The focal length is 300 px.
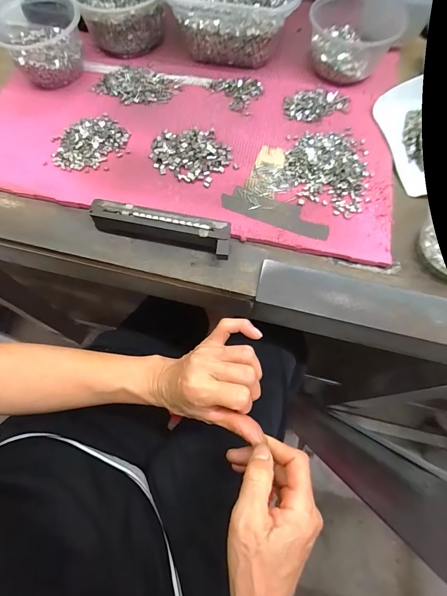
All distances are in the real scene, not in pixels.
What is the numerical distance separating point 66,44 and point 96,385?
1.466 ft

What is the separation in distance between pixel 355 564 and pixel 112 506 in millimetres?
827

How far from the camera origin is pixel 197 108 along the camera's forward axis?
40.0cm

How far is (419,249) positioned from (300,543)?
11.88 inches

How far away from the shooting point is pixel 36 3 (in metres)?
0.42

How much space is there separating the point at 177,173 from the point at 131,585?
41.2 centimetres

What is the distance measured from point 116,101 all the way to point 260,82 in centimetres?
19.6

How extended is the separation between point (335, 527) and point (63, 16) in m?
1.23

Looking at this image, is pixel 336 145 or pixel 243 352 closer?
pixel 243 352

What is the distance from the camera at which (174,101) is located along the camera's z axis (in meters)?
0.41

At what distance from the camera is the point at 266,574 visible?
8.08 inches

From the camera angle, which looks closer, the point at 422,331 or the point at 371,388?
the point at 422,331

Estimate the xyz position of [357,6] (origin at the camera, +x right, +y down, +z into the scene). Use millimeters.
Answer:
(183, -397, 430)

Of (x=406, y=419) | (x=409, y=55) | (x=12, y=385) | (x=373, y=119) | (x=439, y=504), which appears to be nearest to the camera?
(x=12, y=385)

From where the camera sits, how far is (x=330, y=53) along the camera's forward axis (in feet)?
1.32

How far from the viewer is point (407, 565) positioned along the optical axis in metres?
0.79

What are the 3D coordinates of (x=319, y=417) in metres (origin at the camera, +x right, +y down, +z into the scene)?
(0.215, 0.270, 0.682)

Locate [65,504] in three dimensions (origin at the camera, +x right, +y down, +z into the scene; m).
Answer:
(-0.150, 0.197, 0.282)

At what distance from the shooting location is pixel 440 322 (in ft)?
1.00

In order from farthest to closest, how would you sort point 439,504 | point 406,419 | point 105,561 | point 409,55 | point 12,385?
1. point 406,419
2. point 409,55
3. point 439,504
4. point 12,385
5. point 105,561

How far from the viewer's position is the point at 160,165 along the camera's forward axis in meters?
0.37

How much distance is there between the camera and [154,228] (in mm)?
316
